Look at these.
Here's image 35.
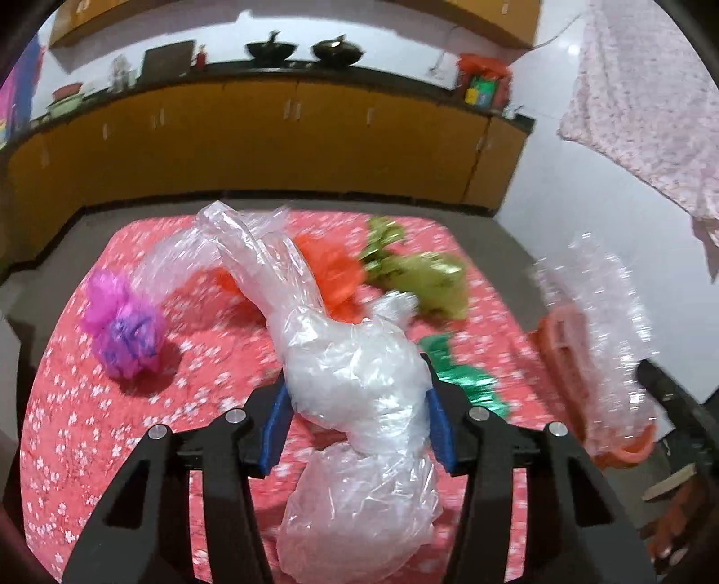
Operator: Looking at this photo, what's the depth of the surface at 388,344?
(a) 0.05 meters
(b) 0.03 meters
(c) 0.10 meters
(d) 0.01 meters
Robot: (c)
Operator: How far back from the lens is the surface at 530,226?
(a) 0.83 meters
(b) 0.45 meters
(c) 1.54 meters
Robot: (c)
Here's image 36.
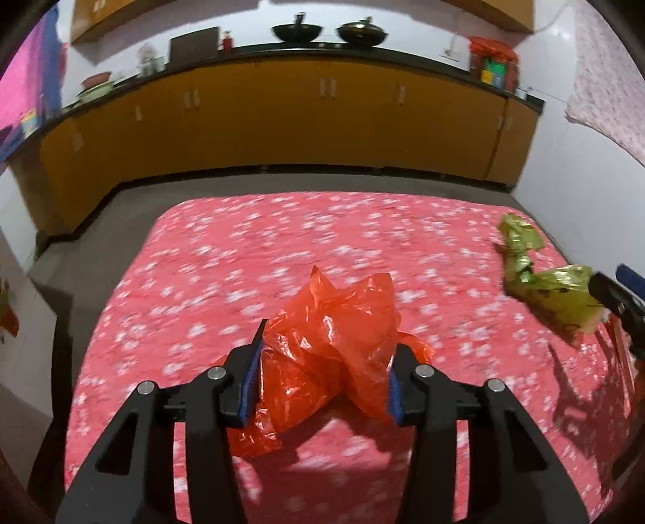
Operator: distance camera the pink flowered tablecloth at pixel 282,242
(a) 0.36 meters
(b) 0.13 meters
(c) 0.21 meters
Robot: (c)
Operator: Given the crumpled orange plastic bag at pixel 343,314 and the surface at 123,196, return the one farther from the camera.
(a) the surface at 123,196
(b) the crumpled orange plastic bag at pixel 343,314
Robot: (a)
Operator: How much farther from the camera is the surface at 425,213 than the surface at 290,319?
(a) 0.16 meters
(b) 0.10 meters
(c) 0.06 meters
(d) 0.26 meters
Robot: (a)
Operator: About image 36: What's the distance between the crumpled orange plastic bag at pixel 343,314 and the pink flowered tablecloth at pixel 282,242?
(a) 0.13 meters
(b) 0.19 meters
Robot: (a)
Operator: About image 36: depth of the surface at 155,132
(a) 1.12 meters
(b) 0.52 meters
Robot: (a)
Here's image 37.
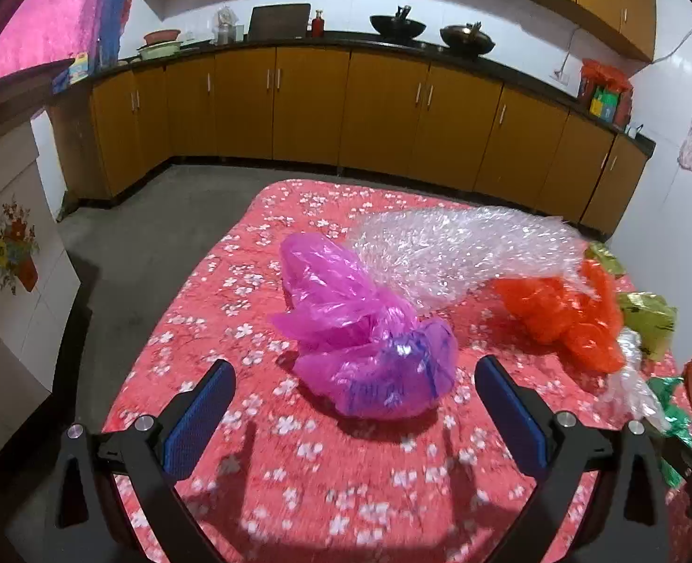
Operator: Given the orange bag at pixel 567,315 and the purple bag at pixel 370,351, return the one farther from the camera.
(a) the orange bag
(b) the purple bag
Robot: (a)
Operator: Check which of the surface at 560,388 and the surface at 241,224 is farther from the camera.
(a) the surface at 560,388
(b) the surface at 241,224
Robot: (b)
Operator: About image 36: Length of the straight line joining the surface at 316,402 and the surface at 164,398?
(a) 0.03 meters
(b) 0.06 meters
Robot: (b)
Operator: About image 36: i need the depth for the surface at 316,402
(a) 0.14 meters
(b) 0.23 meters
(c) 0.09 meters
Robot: (c)
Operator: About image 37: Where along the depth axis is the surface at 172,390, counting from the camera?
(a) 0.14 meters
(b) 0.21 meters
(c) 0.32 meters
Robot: (a)
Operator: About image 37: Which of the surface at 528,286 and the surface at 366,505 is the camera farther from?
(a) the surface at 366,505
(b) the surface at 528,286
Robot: (b)
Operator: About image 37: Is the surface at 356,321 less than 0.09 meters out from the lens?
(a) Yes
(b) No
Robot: (b)
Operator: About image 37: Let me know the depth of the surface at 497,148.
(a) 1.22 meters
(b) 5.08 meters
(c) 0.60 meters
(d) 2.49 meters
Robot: (a)
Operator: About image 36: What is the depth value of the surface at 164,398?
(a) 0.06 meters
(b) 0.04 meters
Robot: (a)
